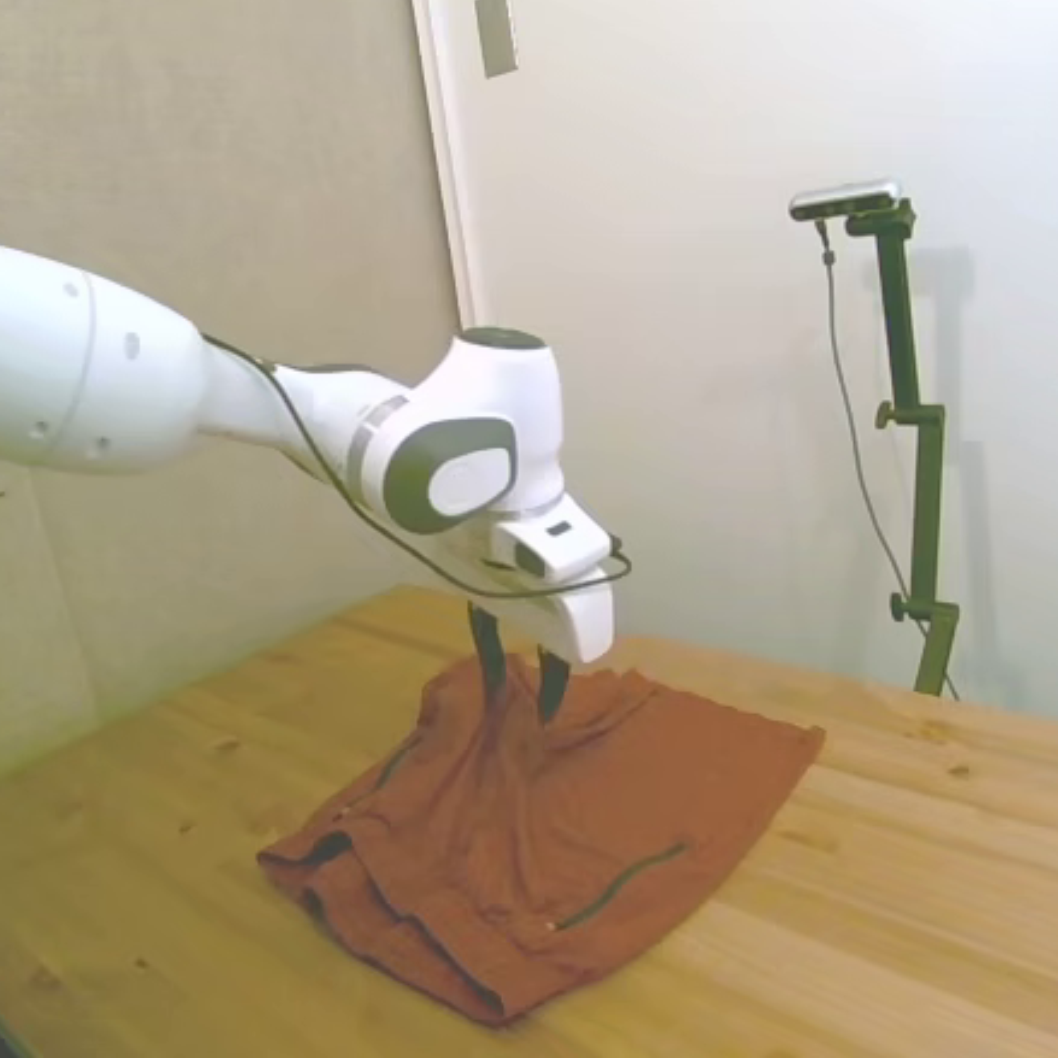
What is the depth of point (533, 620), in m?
0.77
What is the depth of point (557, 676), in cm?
80.6
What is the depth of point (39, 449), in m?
0.49
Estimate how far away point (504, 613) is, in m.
0.80
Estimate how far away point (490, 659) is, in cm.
86.5
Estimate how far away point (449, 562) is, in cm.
84.4
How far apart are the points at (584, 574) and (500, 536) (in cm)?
7.2
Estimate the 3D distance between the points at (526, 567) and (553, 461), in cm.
8.5
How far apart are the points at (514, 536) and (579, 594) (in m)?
0.07
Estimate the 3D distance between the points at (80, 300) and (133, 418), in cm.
6.7
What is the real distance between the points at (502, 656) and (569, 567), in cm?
19.9
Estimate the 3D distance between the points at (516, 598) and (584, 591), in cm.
7.8
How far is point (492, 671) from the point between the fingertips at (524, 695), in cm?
3.7
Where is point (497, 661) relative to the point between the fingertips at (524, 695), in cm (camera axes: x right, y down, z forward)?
-2.5, -2.8, 1.2
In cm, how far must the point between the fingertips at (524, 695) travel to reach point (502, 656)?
4.1
